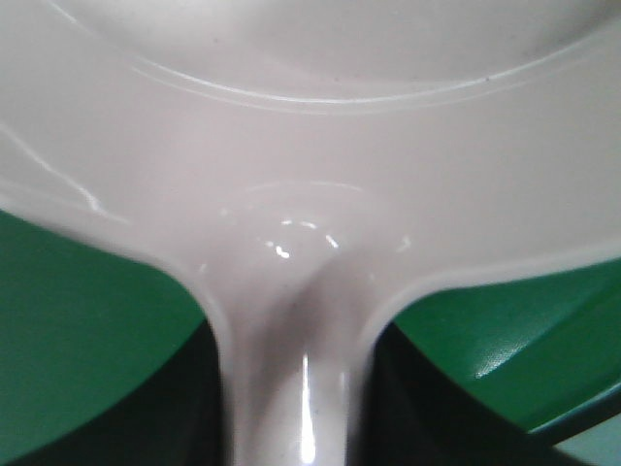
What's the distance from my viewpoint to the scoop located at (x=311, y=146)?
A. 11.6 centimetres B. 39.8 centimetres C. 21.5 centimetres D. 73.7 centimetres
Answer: A
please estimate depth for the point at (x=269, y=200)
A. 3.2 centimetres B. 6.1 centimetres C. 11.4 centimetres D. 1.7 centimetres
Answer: C
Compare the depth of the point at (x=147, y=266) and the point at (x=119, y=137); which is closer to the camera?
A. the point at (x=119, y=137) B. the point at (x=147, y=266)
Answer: A
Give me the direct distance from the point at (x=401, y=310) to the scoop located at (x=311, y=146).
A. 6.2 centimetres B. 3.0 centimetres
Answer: A
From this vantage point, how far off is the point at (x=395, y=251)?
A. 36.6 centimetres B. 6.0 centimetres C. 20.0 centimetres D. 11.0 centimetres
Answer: D
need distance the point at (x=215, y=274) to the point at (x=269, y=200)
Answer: 2.1 centimetres.
